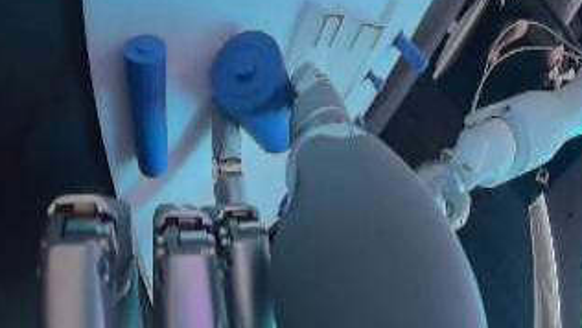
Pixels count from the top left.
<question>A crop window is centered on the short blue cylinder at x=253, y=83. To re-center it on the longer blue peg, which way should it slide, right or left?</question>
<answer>left</answer>
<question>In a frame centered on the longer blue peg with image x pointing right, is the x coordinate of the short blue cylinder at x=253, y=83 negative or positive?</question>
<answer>positive</answer>
